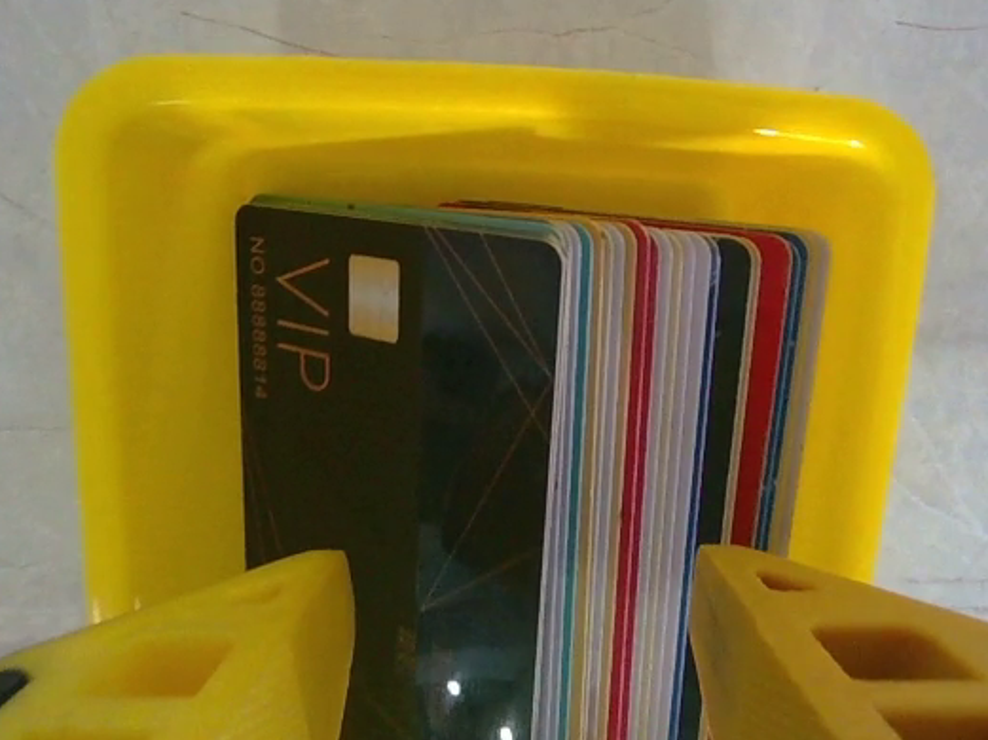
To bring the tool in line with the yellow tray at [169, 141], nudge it left.
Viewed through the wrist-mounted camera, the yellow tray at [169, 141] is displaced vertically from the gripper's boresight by 2 in up.
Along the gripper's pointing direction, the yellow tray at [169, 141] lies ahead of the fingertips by 2 in.
